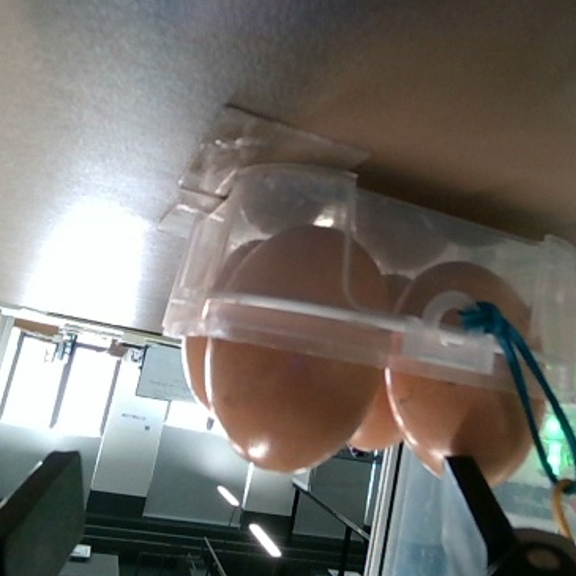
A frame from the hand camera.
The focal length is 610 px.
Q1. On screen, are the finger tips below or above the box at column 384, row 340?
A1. Below.

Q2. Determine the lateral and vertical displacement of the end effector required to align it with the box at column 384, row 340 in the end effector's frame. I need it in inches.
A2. Right 1.1 inches and up 1.7 inches.

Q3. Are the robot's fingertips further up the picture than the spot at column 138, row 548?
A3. Yes.

